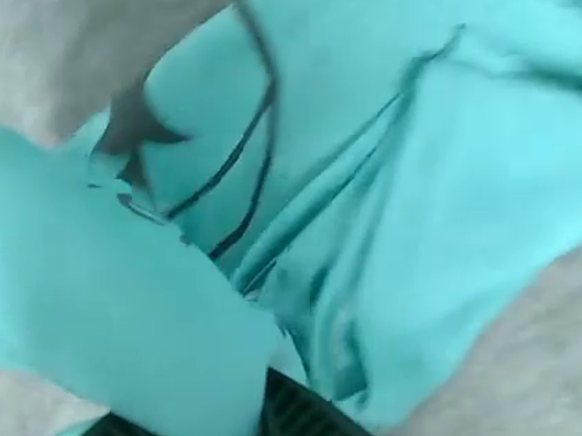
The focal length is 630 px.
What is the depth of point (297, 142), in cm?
17.4
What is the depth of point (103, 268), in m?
0.11
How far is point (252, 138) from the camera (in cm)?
17.5
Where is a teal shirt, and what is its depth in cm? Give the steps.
Pixel: (404, 170)
Endpoints: (233, 3), (389, 425)
Span in the image = sqrt((389 - 233)^2 + (425 - 3)^2) = 450 px
Real span ≈ 13.0 cm
Depth = focal length * real span / span in the image = 630 * 13.0 / 450 = 18.2 cm
